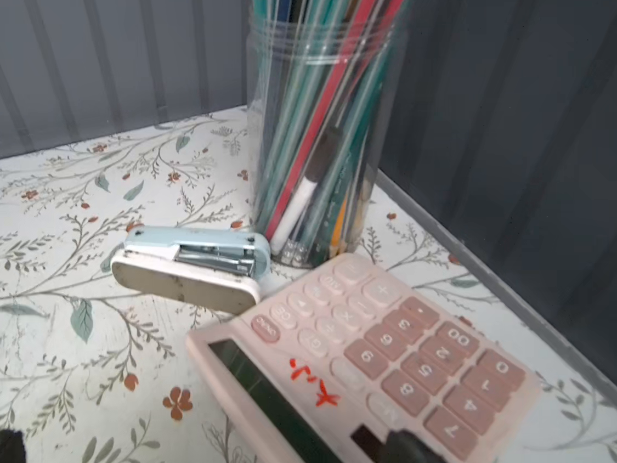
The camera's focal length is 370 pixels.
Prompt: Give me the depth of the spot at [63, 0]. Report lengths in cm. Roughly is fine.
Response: about 32cm

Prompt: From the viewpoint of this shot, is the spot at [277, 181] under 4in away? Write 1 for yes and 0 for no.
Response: 0

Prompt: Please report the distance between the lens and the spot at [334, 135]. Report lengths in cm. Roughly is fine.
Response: about 22cm

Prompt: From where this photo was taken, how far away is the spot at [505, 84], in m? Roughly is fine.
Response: about 0.30m

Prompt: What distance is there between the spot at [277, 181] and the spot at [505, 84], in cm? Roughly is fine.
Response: about 17cm

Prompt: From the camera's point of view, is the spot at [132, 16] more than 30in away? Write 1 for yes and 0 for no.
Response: 0

